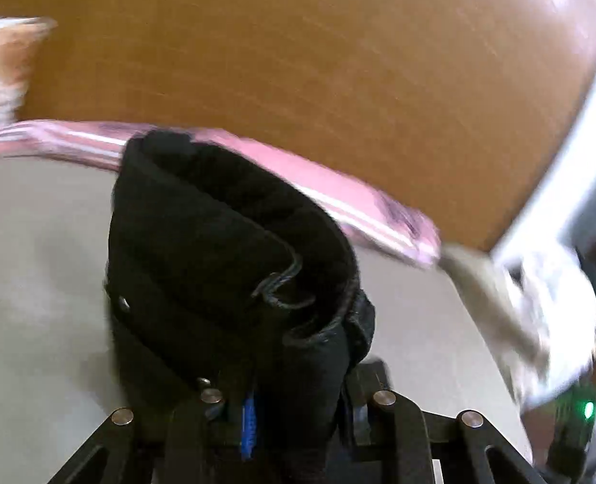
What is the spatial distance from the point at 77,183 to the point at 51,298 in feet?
0.75

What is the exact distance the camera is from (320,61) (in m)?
0.53

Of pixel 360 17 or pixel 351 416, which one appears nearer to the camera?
pixel 351 416

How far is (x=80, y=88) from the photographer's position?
1.522ft

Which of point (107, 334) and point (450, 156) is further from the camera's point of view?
point (450, 156)

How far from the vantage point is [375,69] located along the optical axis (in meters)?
0.55

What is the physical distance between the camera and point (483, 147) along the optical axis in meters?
0.67

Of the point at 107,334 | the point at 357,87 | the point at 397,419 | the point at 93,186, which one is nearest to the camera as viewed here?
the point at 397,419

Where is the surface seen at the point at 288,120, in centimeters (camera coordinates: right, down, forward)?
(-2.1, -26.9, 61.4)

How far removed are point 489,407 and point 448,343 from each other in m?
0.17

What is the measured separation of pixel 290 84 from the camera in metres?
0.56

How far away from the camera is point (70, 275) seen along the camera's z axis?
0.898 ft

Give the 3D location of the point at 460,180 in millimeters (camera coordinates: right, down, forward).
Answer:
(462, -184, 740)

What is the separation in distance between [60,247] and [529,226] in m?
1.27

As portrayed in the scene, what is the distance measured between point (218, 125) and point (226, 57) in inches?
6.16

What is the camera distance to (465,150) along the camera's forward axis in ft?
2.23

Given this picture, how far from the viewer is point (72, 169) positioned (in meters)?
0.39

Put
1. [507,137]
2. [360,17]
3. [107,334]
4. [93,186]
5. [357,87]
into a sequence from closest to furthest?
1. [107,334]
2. [93,186]
3. [360,17]
4. [357,87]
5. [507,137]

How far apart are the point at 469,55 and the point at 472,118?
0.17 m

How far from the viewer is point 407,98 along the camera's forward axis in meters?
0.59

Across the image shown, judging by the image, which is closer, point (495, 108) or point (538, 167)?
point (495, 108)

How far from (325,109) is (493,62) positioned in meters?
0.47

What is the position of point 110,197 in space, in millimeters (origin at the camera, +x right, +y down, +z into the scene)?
(-294, -75, 394)
